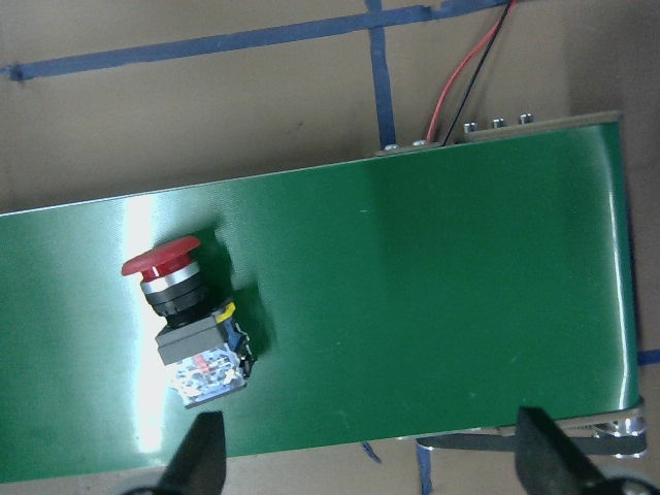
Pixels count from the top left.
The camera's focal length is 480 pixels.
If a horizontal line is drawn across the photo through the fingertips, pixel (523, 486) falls below it.
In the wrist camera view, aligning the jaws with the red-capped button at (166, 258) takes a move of 0.088 m left and 0.046 m up.
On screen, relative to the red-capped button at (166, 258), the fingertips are lower.
